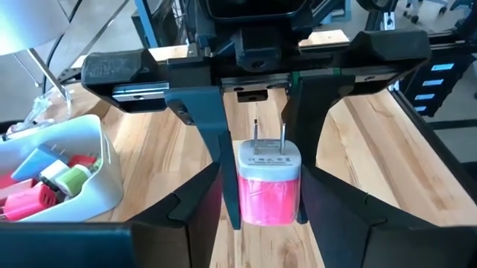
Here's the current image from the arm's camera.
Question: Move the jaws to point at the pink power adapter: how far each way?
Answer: I'd say 0.3 cm right and 0.5 cm down.

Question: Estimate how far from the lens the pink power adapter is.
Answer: 11.0 cm from the camera.

